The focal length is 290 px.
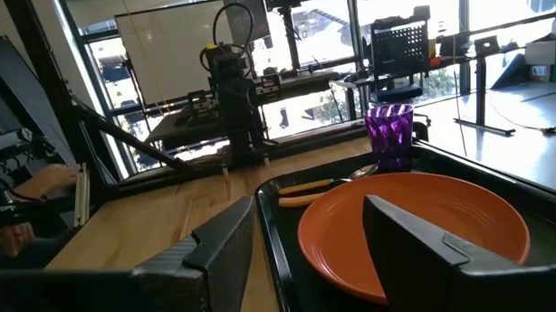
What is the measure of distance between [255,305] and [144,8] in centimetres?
319.0

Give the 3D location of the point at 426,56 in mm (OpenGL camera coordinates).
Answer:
(1192, 797, -2328)

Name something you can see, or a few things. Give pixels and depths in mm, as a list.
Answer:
- cup [387, 133]: 560 mm
- plate [469, 211]: 364 mm
- wooden handles [300, 187]: 563 mm

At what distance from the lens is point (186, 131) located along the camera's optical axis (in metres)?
1.092

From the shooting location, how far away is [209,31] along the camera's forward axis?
287.5 centimetres

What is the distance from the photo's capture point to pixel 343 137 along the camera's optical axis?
2.625 feet

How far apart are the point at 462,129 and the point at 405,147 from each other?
118.73 inches

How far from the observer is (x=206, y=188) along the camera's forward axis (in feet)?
2.248

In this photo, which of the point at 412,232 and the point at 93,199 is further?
the point at 93,199

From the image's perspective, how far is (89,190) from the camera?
68.0cm

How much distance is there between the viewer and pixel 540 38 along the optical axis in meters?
3.575

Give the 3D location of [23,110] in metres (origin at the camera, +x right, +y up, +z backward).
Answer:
(-2.061, 0.366, -2.411)

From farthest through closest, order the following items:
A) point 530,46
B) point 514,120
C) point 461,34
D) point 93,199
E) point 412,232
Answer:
point 530,46
point 514,120
point 461,34
point 93,199
point 412,232

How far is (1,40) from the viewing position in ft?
8.124

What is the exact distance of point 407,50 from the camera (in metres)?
2.324

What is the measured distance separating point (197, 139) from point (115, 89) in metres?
2.615

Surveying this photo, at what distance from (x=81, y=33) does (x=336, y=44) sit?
272.8cm

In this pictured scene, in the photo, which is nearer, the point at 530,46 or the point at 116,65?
the point at 116,65
